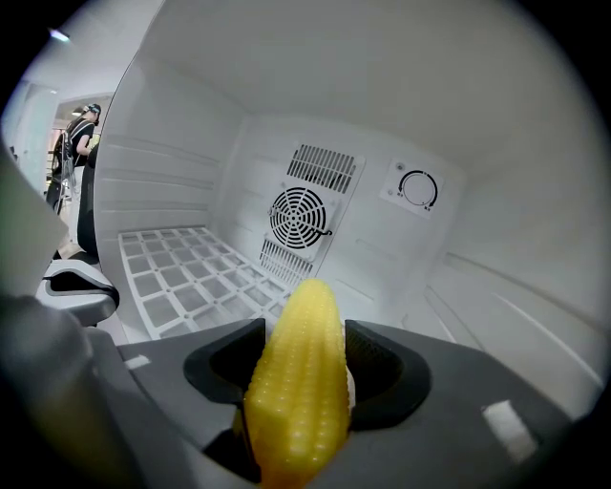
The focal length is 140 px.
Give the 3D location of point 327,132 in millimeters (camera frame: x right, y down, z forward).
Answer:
(31, -156, 170)

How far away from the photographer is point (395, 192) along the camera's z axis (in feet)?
0.50

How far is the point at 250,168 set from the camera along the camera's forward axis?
0.729 feet

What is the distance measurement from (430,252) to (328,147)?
0.19 metres

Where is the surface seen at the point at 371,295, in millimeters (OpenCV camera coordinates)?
(89, 69, 177)

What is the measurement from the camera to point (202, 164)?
7.66 inches

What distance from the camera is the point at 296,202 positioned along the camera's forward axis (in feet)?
0.65

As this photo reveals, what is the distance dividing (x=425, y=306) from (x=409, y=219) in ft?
0.32

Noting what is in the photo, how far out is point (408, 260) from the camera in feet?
0.51

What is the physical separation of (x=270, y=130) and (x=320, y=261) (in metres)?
0.23

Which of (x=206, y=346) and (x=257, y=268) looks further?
(x=257, y=268)

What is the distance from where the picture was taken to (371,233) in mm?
169

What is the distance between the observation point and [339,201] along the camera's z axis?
0.18 meters

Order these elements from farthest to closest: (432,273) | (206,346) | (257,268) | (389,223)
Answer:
(257,268), (389,223), (432,273), (206,346)

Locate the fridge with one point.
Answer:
[181,124]

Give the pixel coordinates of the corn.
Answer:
(298,382)

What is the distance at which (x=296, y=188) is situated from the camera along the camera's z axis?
0.644ft

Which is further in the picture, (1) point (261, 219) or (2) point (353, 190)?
(1) point (261, 219)
